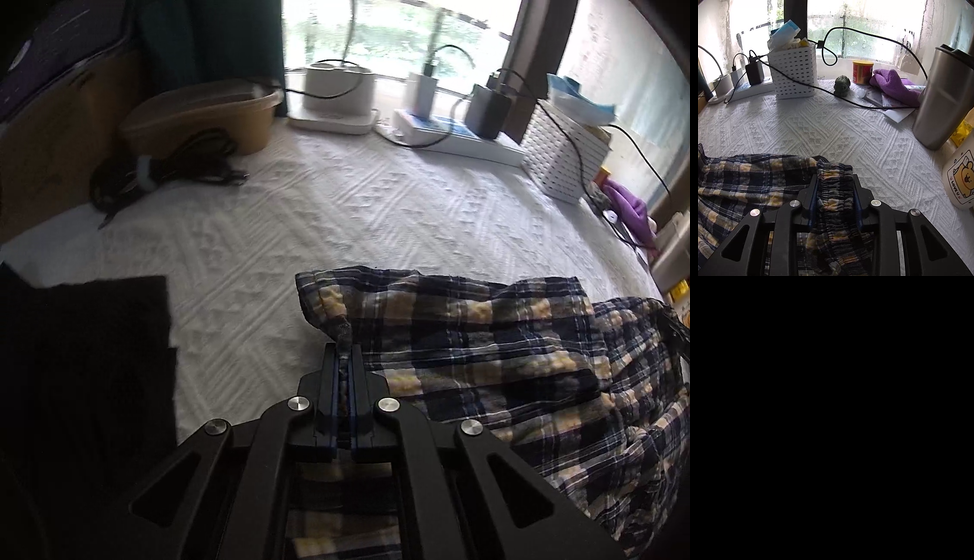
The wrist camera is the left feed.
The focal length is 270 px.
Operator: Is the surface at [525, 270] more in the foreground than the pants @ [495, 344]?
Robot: no
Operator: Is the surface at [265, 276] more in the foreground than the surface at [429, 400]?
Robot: no
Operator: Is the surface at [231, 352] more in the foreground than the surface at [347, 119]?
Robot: yes
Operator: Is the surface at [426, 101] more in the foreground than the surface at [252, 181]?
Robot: no
